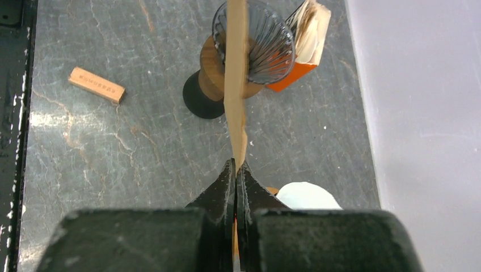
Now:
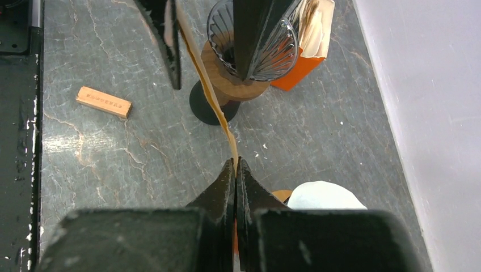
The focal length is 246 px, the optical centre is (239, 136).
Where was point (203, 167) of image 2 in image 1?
[191, 158]
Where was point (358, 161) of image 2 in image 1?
[336, 165]
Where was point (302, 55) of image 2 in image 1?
[296, 60]
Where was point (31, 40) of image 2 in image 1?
[23, 13]
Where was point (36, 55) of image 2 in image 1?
[28, 28]
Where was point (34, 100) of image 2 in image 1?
[23, 75]
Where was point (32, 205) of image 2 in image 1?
[14, 183]
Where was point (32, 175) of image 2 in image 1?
[17, 153]
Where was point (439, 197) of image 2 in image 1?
[404, 203]
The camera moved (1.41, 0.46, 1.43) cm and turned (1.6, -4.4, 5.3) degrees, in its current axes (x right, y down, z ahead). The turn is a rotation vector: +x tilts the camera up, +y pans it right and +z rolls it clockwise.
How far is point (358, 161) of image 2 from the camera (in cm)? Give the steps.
Match in image 1: (336, 165)
Lens distortion: small
Corrected for the turn = (336, 165) rotated by (-1.6, 4.4, -5.3) degrees = (362, 163)
Shift in x = 362 - 358 = 4 px, too small to triangulate
Depth by eye: about 53.5 cm
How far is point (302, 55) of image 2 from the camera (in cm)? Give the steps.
Match in image 1: (296, 60)
Lens distortion: small
Corrected for the turn = (296, 60) rotated by (-1.6, 4.4, -5.3) degrees = (309, 60)
Shift in x = 309 - 302 = 7 px, too small to triangulate
Depth by eye: about 39.9 cm
